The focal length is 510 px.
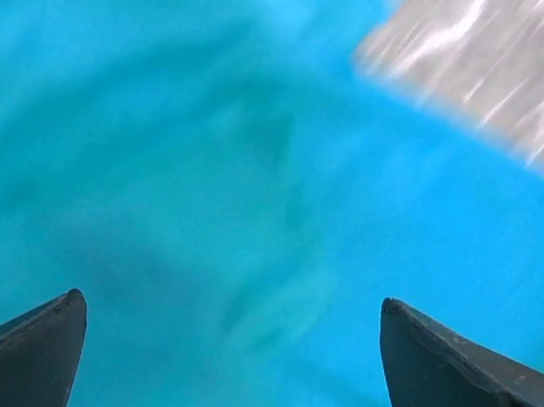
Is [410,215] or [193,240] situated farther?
[410,215]

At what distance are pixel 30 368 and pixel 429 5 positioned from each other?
12.54 inches

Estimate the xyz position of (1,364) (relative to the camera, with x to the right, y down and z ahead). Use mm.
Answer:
(-53, 32, 97)

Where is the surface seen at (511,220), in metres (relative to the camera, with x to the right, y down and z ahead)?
(0.191, 0.014, 0.414)

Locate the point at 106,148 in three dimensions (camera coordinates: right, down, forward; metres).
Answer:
(-0.081, -0.027, 0.250)

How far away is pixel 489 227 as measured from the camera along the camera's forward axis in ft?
1.318

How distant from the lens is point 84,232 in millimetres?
248

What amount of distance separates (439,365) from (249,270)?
201 mm

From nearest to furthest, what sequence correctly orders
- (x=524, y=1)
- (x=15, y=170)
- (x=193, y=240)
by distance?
(x=15, y=170) < (x=193, y=240) < (x=524, y=1)

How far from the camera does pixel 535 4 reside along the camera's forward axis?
38.7cm

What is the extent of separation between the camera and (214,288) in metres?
0.285

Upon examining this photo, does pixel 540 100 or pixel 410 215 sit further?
pixel 540 100

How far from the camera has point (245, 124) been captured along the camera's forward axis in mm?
284

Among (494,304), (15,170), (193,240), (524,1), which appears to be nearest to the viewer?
(15,170)

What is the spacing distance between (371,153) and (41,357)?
0.256m

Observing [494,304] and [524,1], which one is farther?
[494,304]

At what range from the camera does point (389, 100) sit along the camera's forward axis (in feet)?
1.093

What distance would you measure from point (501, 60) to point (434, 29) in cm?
7.0

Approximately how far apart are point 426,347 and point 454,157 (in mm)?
285

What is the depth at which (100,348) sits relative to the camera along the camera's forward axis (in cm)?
26.0

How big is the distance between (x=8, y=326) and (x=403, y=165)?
28.3 cm

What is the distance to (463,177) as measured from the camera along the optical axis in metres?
0.378

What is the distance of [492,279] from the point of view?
16.36 inches
